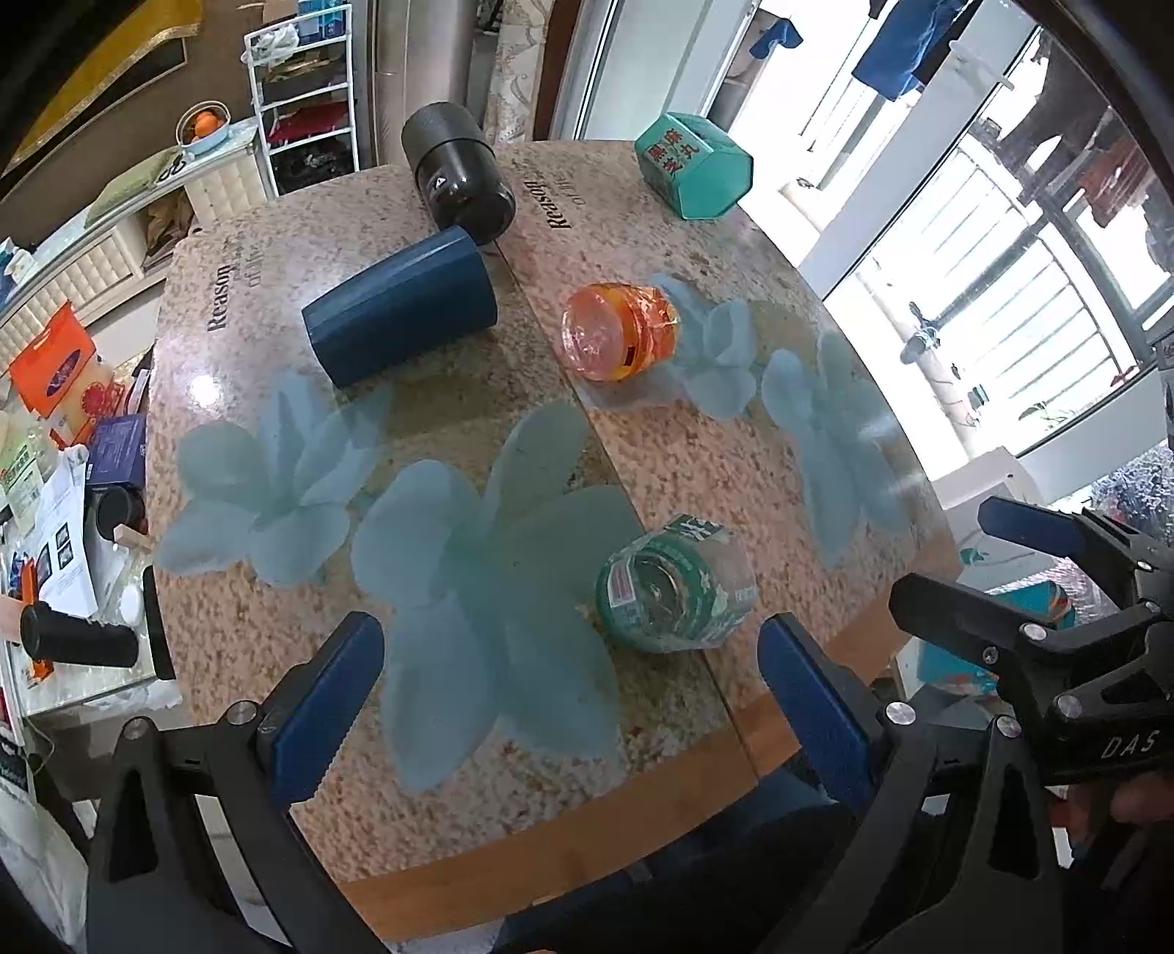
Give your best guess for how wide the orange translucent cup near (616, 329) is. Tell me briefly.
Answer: Around 80 mm across.
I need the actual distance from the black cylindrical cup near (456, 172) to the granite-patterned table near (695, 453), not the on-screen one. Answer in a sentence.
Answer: It's about 284 mm.
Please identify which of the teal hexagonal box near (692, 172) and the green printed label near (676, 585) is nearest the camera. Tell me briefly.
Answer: The green printed label.
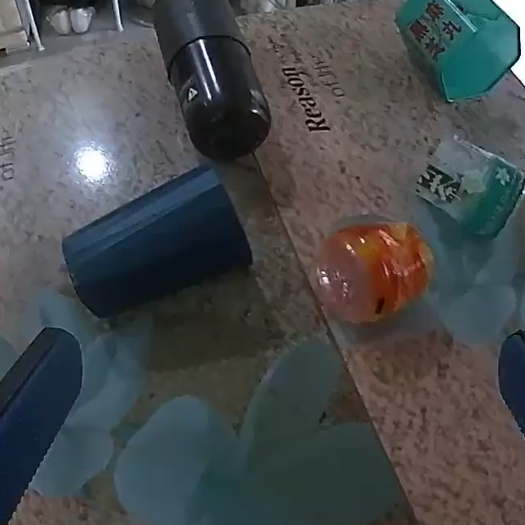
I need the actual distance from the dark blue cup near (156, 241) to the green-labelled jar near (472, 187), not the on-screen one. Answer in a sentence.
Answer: It's about 227 mm.
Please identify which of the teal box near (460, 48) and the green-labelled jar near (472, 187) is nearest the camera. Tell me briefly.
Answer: The green-labelled jar.
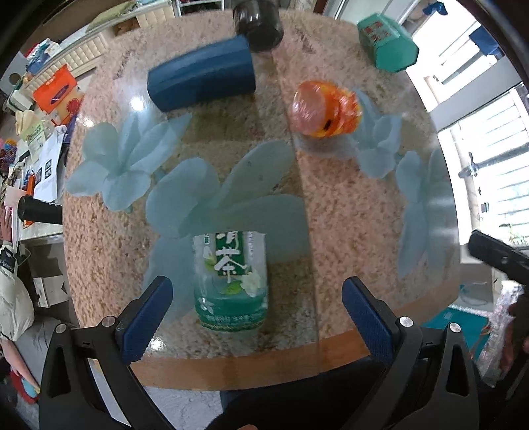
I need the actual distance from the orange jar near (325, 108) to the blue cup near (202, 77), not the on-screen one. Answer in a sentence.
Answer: It's about 127 mm.
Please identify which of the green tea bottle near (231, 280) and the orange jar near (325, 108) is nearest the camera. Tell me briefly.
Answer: The green tea bottle.
